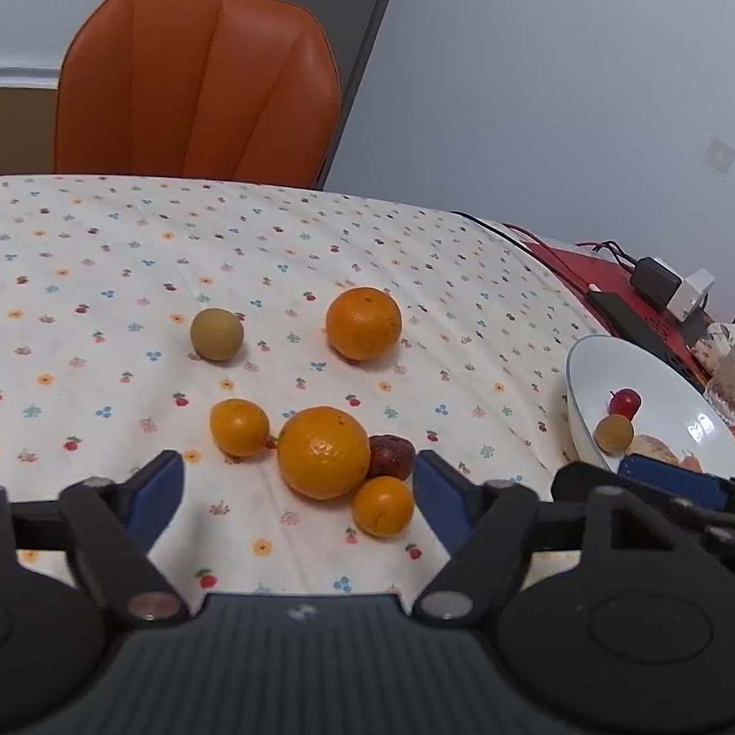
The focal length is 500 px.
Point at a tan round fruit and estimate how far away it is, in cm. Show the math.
Location: (215, 330)
Edge pixels: (190, 335), (243, 335)
Span in pixels = 243 - 190 = 53 px
True span ~ 2.7 cm
Distance = focal length * true span / span in pixels = 500 * 2.7 / 53 = 25.5 cm
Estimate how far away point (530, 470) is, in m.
0.250
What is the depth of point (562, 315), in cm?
42.9
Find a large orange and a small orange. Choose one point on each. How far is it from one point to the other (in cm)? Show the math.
Large orange: at (324, 451), depth ~ 19.5 cm
Small orange: at (237, 424), depth ~ 20.7 cm
Gap in the image plane ~ 3.7 cm
Depth gap = 20.7 - 19.5 = 1.2 cm
Total distance = sqrt(gap in the image plane**2 + depth gap**2) = sqrt(3.7**2 + 1.2**2) = 3.9 cm
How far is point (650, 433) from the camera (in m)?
0.313
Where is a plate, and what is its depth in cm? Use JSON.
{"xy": [675, 414], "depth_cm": 32.1}
